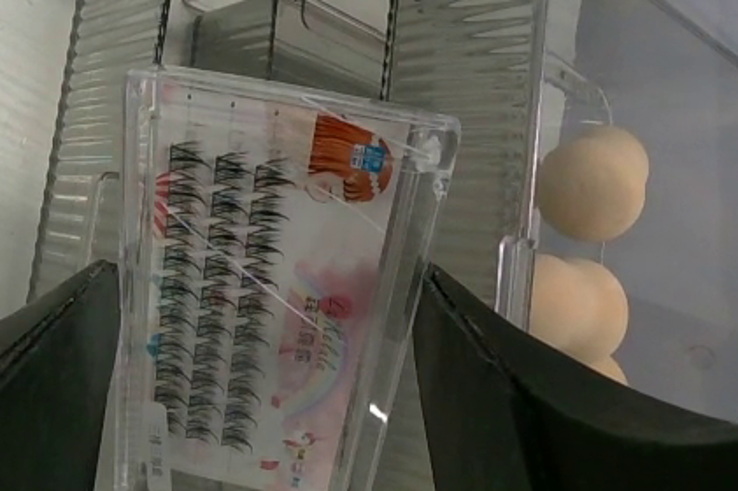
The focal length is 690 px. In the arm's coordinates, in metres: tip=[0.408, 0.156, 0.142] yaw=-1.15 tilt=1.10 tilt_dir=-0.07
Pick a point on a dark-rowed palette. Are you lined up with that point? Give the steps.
Dark-rowed palette: pixel (267, 334)
Going straight down, the gripper lands at: (265, 279)
Offset right in the picture ≈ 0.001 m
Offset up in the picture ≈ -0.012 m
Picture right, in the arm's axes = (cos(yaw), sin(yaw)) = (cos(-1.15), sin(-1.15)) = (0.408, -0.913)
Picture up, in the arm's axes = (-sin(yaw), cos(yaw)) = (0.913, 0.408)
Move = offset right * picture right + offset up * picture up = 0.001 * (0.408, -0.913) + (-0.012) * (0.913, 0.408) = (-0.011, -0.006) m
New position = tip + move = (0.408, 0.156) + (-0.011, -0.006) = (0.397, 0.150) m
Length of the move = sqrt((-0.011)^2 + (-0.006)^2) = 0.013 m
Lined up (within 0.02 m)? 0.013 < 0.02, so yes
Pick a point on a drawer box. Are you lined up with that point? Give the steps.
Drawer box: pixel (130, 35)
Going straight down, the gripper lands at: (265, 279)
Offset right in the picture ≈ -0.010 m
Offset up in the picture ≈ 0.059 m
Picture right, in the arm's axes = (cos(yaw), sin(yaw)) = (cos(-1.15), sin(-1.15)) = (0.408, -0.913)
Picture up, in the arm's axes = (-sin(yaw), cos(yaw)) = (0.913, 0.408)
Move = offset right * picture right + offset up * picture up = -0.010 * (0.408, -0.913) + 0.059 * (0.913, 0.408) = (0.050, 0.033) m
New position = tip + move = (0.408, 0.156) + (0.050, 0.033) = (0.458, 0.189) m
Length of the move = sqrt(0.050^2 + 0.033^2) = 0.060 m
Lined up (within 0.02 m)? 0.060 >= 0.02, so no
